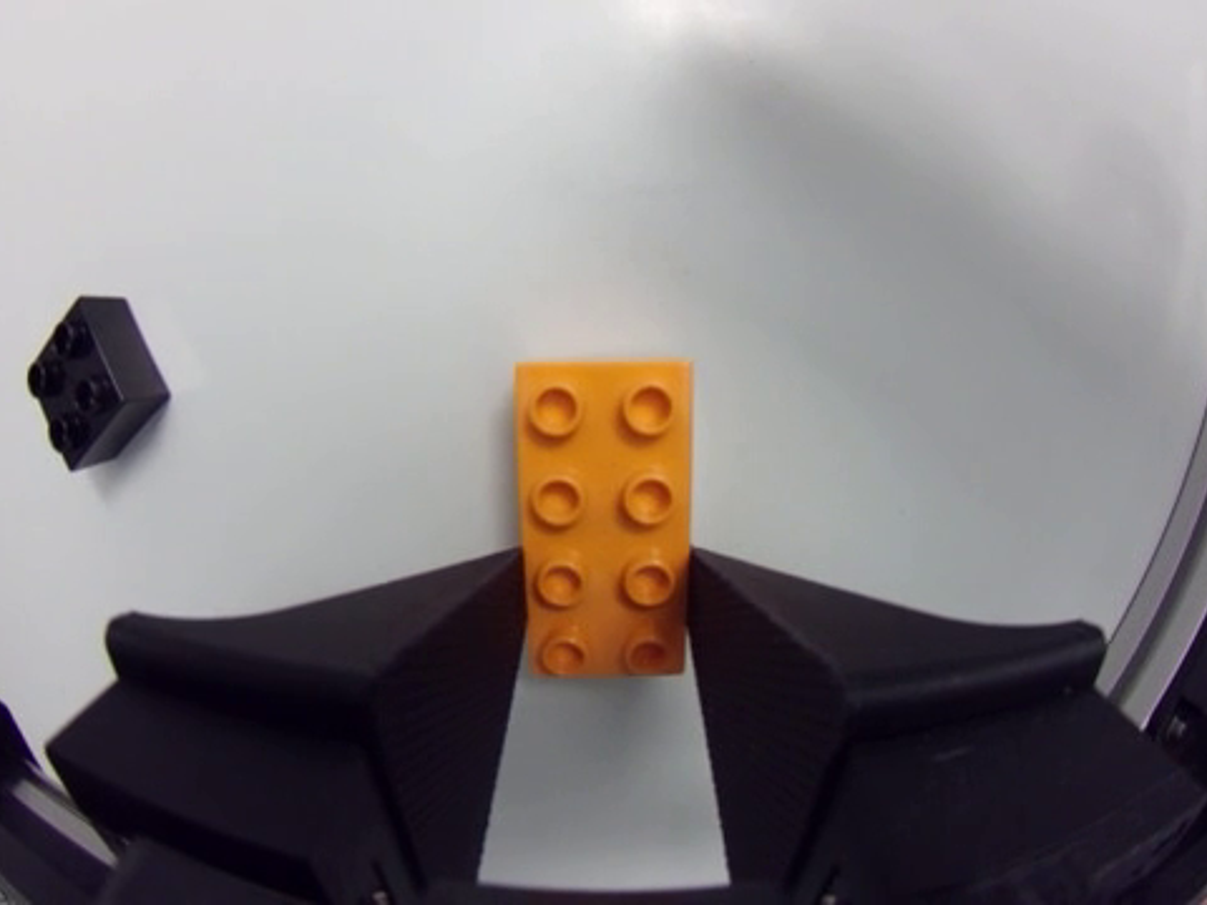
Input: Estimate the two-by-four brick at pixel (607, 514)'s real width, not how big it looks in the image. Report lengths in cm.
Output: Approx. 3.2 centimetres
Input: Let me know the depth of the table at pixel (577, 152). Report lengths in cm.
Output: Approx. 11.3 centimetres
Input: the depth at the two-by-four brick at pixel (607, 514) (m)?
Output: Approx. 0.102 metres
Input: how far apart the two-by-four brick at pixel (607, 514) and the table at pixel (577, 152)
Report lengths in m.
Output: Approx. 0.074 metres
